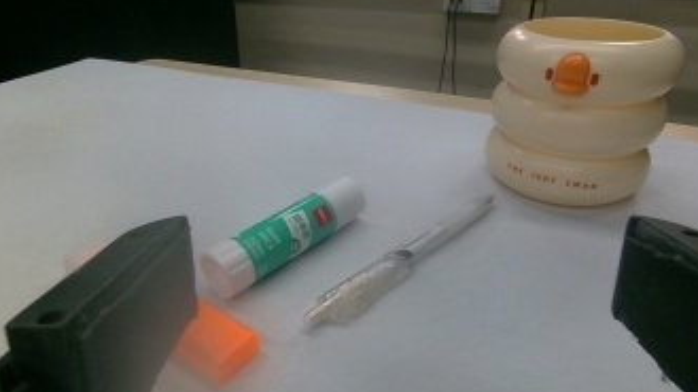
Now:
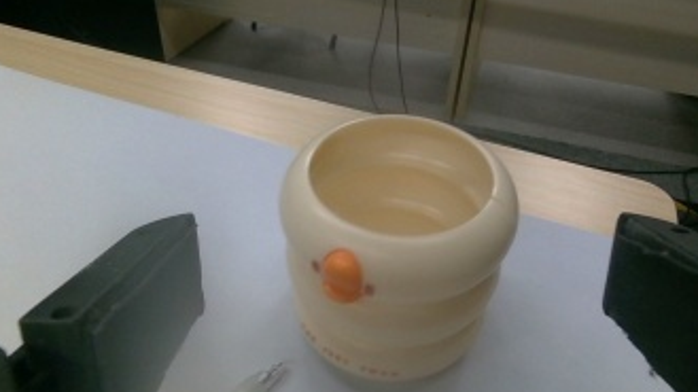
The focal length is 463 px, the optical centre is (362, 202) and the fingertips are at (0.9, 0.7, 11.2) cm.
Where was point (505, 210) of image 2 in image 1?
[679, 43]
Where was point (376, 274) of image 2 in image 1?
[602, 64]
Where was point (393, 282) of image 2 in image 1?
[614, 71]
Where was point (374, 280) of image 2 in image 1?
[599, 70]
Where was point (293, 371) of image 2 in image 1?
[501, 203]
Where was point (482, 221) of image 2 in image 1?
[668, 41]
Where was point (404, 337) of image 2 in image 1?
[608, 140]
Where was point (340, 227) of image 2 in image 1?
[569, 42]
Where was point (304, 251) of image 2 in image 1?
[538, 65]
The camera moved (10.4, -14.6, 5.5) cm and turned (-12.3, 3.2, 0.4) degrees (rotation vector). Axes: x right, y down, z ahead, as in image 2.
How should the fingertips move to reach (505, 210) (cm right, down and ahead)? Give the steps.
Same point in image 1: (679, 43)
Lens distortion: small
With the camera's turn undone = (679, 43) rotated by (12.3, -3.2, -0.4) degrees = (671, -72)
Shift in y = -72 − 210 = -282 px
Pixels from centre = -72 − 202 = -274 px
Depth = (focal length × move down − pixels from centre × move ahead) / shift = (463 × (-14.6) − (-274) × 5.5) / (-282) = (-6759.8 − (-1507)) / (-282) = -5252.8 / (-282) = 18.6 cm
Right of the camera = (x − centre x) × depth / focal length = (505 − 362) × 18.6 / 463 = 5.7 cm
Down from the camera = (y − centre y) × depth / focal length = (210 − 202) × 18.6 / 463 = 0.3 cm
From the fingertips = (right, down, depth) − fingertips = (5.7, 0.3, 18.6) − (0.9, 0.7, 11.2) = (4.8, -0.4, 7.4) cm
If I closed now, would that point be between the fingertips? no
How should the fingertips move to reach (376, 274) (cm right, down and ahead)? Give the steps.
Same point in image 1: (602, 64)
Lens distortion: small
With the camera's turn undone = (602, 64) rotated by (12.3, -3.2, -0.4) degrees = (589, -49)
Shift in y = -49 − 274 = -323 px
Pixels from centre = -49 − 202 = -251 px
Depth = (focal length × move down − pixels from centre × move ahead) / shift = (463 × (-14.6) − (-251) × 5.5) / (-323) = (-6759.8 − (-1380.5)) / (-323) = -5379.3 / (-323) = 16.7 cm
Right of the camera = (x − centre x) × depth / focal length = (376 − 362) × 16.7 / 463 = 0.5 cm
Down from the camera = (y − centre y) × depth / focal length = (274 − 202) × 16.7 / 463 = 2.6 cm
From the fingertips = (right, down, depth) − fingertips = (0.5, 2.6, 16.7) − (0.9, 0.7, 11.2) = (-0.4, 1.9, 5.5) cm
If I closed now, would that point be between the fingertips? no
